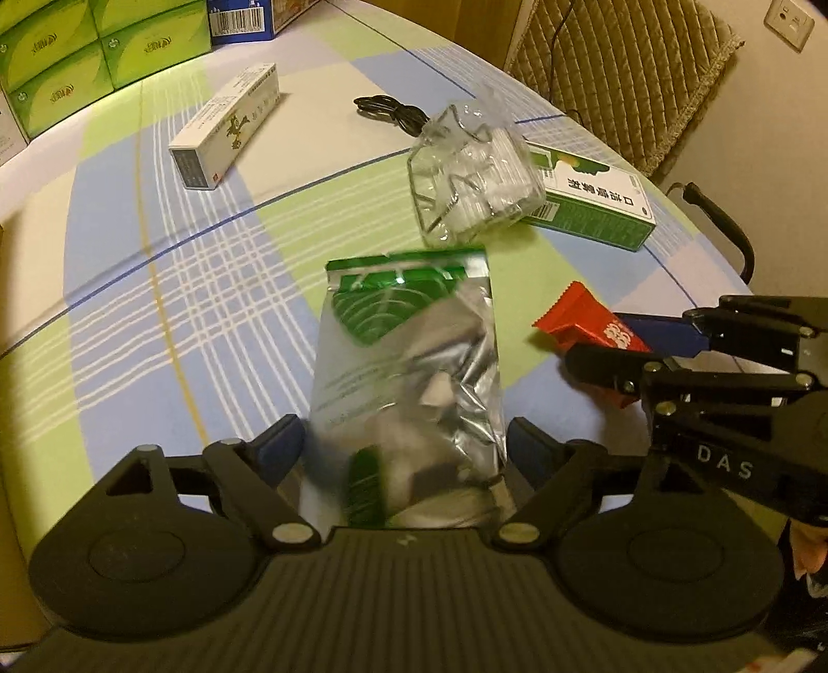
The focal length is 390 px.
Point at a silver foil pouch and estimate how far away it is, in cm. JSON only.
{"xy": [407, 447], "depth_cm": 12.1}
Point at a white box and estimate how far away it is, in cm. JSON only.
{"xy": [211, 141], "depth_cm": 20.5}
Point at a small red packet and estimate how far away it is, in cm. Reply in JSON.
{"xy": [579, 319], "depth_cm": 16.7}
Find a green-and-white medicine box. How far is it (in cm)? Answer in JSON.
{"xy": [593, 199], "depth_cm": 21.4}
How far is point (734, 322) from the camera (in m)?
0.13
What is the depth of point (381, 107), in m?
0.27
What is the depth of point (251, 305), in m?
0.19
